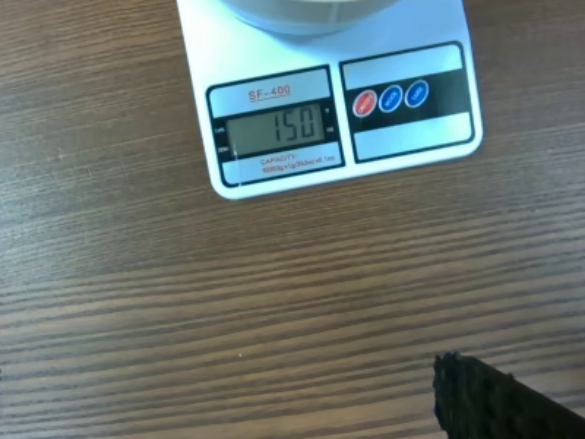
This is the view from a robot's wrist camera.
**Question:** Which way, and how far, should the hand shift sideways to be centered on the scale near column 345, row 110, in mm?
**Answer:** Right 64 mm.

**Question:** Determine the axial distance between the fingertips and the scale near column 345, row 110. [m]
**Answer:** 0.183 m.

